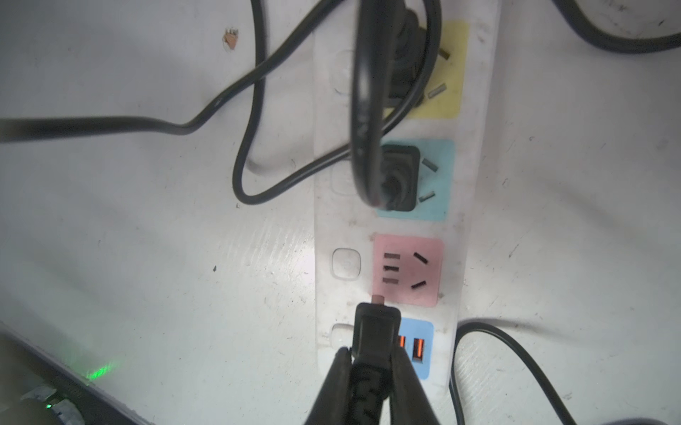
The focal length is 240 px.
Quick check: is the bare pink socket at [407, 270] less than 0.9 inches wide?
no
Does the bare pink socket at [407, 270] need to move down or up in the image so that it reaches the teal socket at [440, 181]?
up
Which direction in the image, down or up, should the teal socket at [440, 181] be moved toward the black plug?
down
